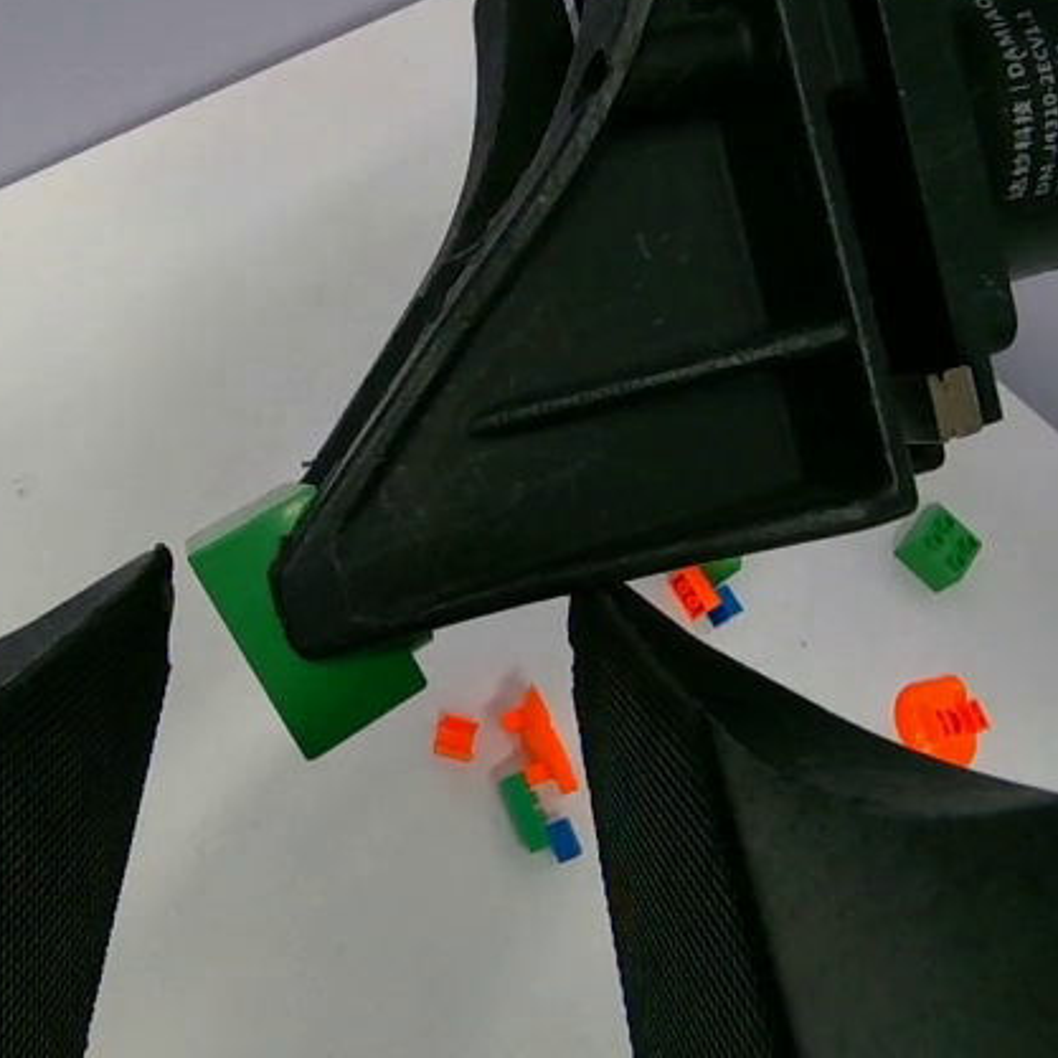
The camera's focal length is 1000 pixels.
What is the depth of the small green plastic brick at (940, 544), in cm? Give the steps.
Actual span ~ 3.8 cm
Edge pixels: (916, 572), (960, 523)
Span in pixels = sqrt((960 - 916)**2 + (572 - 523)**2) = 66 px
Depth = focal length * actual span / span in pixels = 1000 * 3.8 / 66 = 57.6 cm
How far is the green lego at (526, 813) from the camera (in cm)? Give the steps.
Actual span ~ 3.2 cm
Edge pixels: (508, 776), (544, 849)
Span in pixels = sqrt((544 - 508)**2 + (849 - 776)**2) = 81 px
Depth = focal length * actual span / span in pixels = 1000 * 3.2 / 81 = 39.5 cm
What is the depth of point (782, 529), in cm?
12.4
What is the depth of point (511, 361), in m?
0.13
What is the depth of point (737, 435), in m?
0.13
